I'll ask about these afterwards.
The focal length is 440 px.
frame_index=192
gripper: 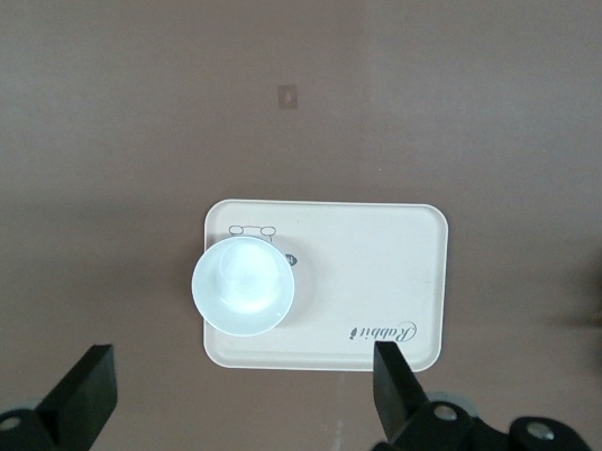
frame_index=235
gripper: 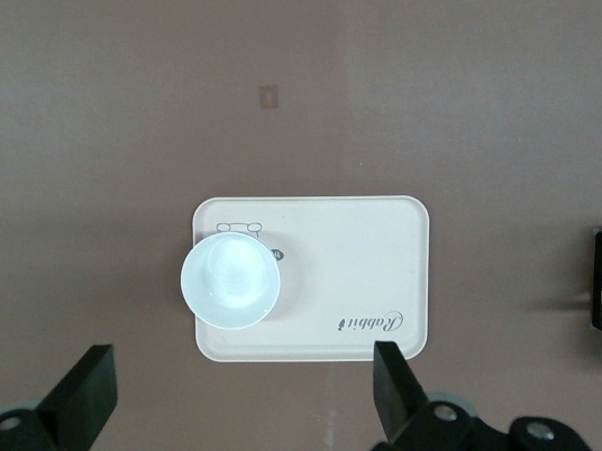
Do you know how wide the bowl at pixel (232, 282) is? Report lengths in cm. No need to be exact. 12 centimetres.
